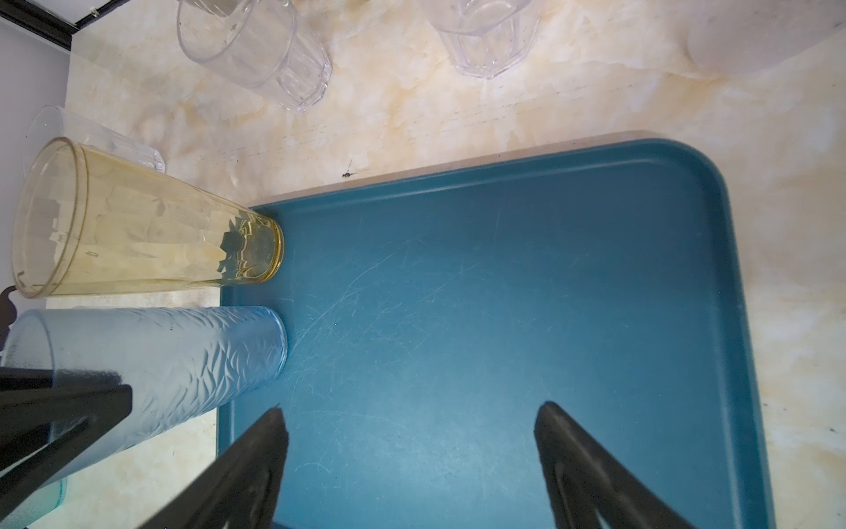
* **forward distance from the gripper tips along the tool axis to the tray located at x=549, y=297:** 10.1 centimetres
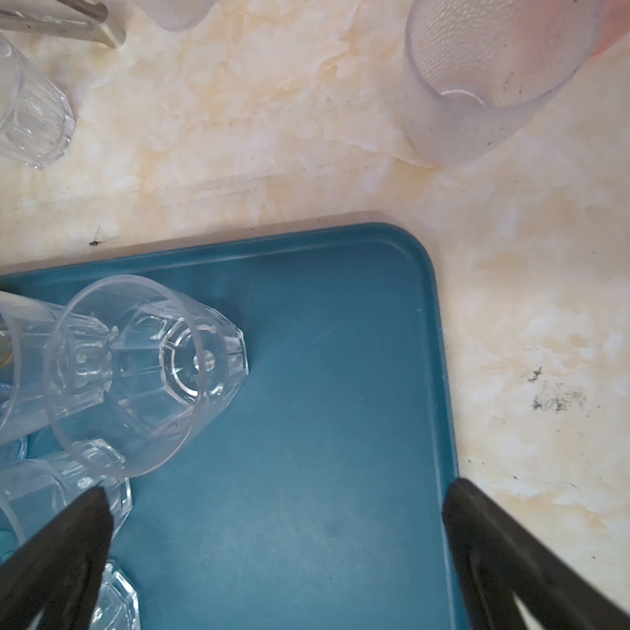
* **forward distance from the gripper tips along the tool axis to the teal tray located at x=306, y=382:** 12.5 centimetres
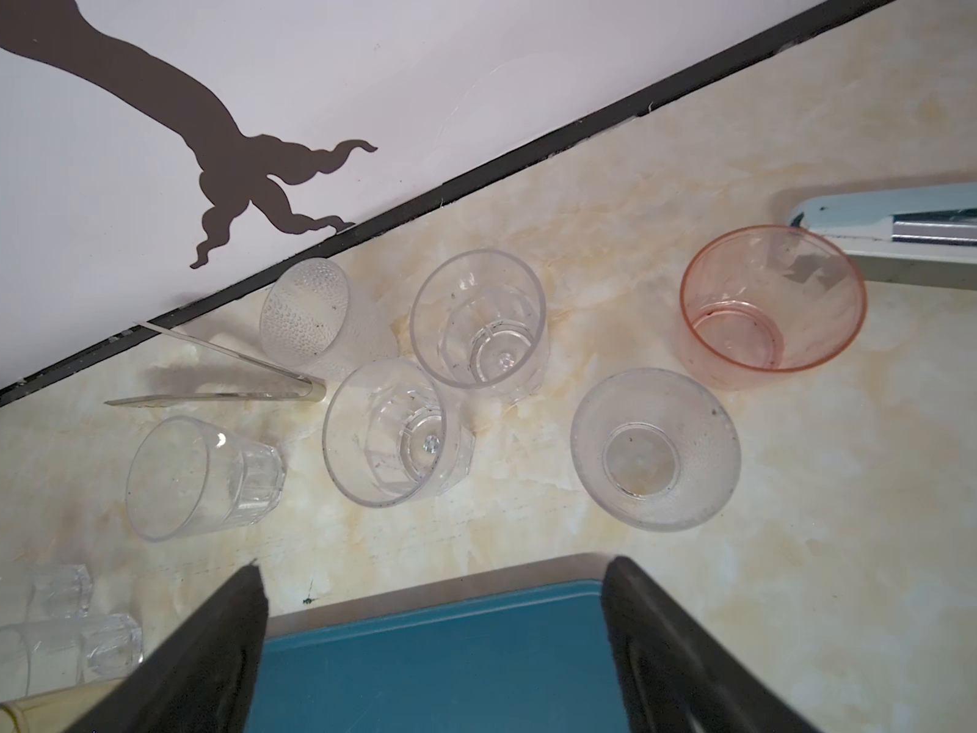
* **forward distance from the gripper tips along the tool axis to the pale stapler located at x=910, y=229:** 17.7 centimetres
